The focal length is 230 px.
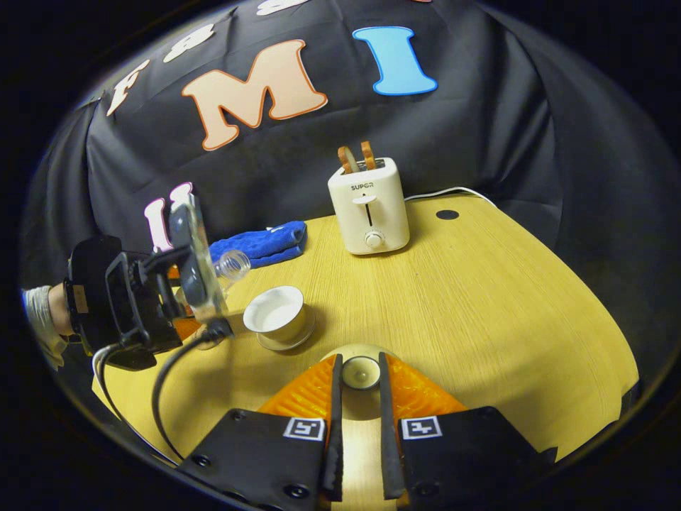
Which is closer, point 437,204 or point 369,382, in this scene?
point 369,382

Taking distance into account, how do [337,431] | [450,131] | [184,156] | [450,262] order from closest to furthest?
[337,431], [450,262], [450,131], [184,156]

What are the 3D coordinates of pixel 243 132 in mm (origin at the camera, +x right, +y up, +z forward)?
(-284, 396, 516)

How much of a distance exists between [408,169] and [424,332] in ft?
1.584

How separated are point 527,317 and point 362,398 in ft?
0.738

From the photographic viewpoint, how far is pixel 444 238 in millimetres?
401

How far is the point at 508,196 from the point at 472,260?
0.396 metres

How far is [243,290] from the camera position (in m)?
0.439

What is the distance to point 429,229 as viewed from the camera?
44.7 centimetres

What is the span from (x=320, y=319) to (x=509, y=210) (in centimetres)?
63.3

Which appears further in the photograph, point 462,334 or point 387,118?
point 387,118

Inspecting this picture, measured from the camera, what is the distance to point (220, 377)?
24.6 cm

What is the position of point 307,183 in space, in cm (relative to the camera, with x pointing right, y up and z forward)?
(-9.8, 23.6, 62.5)

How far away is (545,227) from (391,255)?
1.762ft

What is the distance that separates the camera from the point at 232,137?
0.518m

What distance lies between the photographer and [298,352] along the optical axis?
0.263m

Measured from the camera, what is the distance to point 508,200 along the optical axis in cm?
52.0

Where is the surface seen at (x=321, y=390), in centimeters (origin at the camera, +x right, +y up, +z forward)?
(-1.1, -7.7, 9.6)

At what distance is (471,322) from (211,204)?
81.0 centimetres

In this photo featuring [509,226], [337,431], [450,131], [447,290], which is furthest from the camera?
[450,131]

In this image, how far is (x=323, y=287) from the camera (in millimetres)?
380

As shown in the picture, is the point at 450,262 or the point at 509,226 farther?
the point at 509,226

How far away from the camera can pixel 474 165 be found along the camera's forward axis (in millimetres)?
485
